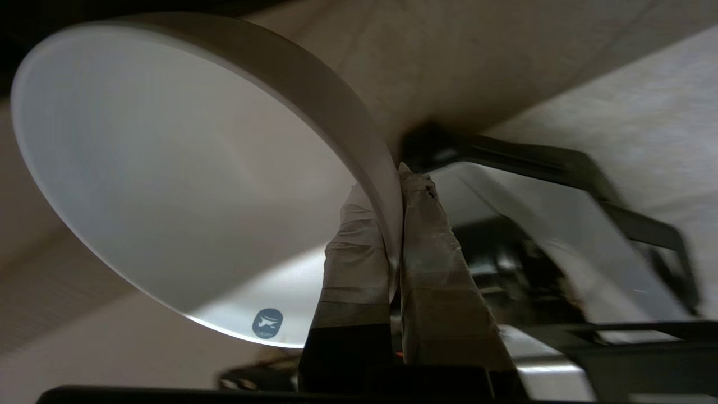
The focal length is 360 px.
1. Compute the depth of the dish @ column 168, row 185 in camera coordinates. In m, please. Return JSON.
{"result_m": 0.154}
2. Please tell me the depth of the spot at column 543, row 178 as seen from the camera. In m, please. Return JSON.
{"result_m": 0.430}
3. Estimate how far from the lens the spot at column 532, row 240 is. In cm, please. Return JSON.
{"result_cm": 48.5}
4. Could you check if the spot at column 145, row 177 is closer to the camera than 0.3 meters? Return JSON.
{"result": true}
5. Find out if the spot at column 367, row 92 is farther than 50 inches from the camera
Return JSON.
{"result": false}
